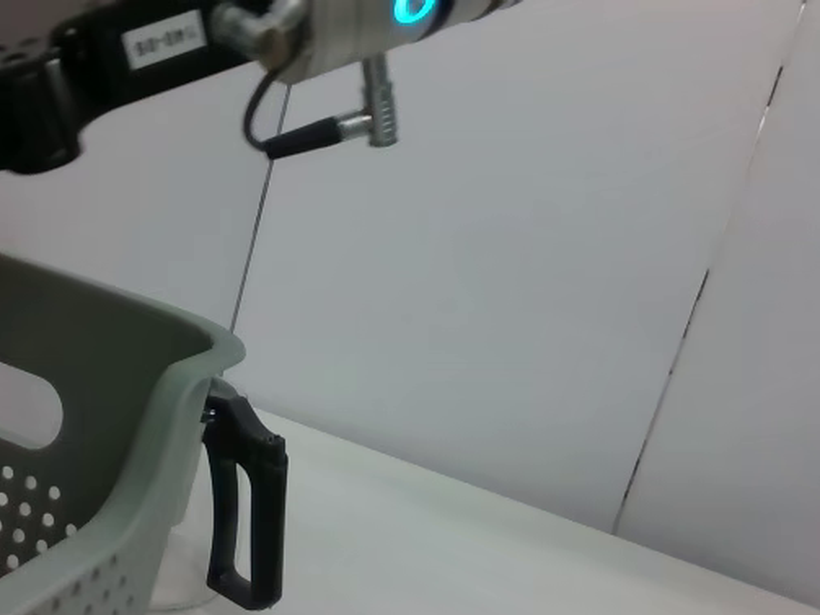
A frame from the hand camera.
(1) how long is the thing, the black handle at (238,439)
Report lengths in mm. A rough figure will do.
Solution: 107 mm
(2) Could you estimate how far the black handle at (238,439) is from the camera? Report lengths in mm. A rough figure will do.
Solution: 492 mm
